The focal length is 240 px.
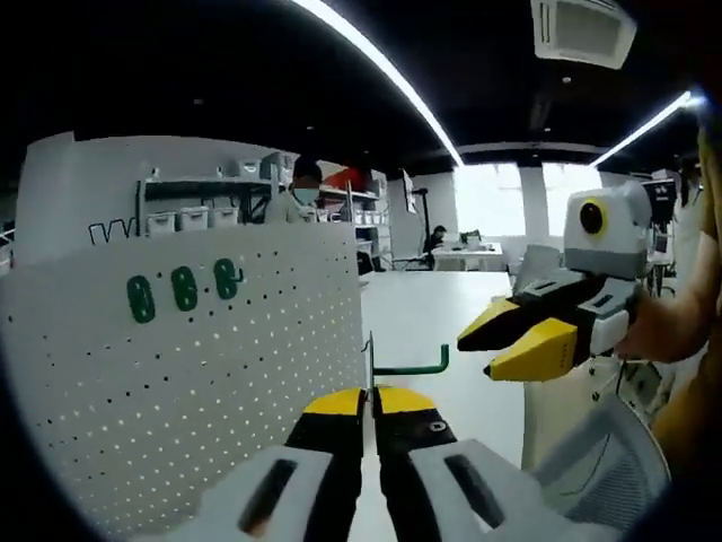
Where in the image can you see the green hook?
[412, 369]

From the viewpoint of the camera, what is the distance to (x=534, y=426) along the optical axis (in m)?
0.945

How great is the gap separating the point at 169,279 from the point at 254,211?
3140 mm

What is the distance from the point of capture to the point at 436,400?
1.453ft

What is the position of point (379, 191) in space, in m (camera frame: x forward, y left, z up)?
(4.587, -0.300, 1.703)

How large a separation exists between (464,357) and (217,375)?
59.6cm

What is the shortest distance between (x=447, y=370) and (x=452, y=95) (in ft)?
11.475

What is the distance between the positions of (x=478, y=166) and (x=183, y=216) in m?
5.536

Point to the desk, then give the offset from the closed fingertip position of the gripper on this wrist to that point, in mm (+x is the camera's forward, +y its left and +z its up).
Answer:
[451, 305], offset (920, -403, -83)

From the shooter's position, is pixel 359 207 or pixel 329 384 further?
pixel 359 207

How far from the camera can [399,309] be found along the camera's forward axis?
1.065 m

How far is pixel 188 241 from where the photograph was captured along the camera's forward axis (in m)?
0.192

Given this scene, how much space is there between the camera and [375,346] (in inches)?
28.98

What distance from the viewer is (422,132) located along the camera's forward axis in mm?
3634

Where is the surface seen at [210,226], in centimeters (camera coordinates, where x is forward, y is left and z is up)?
(187.9, 145.3, 47.0)

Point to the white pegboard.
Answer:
[169, 384]

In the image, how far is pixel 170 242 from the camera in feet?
0.570

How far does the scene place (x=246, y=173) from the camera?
222.6 cm

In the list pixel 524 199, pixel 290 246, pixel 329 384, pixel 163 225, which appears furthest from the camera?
pixel 524 199
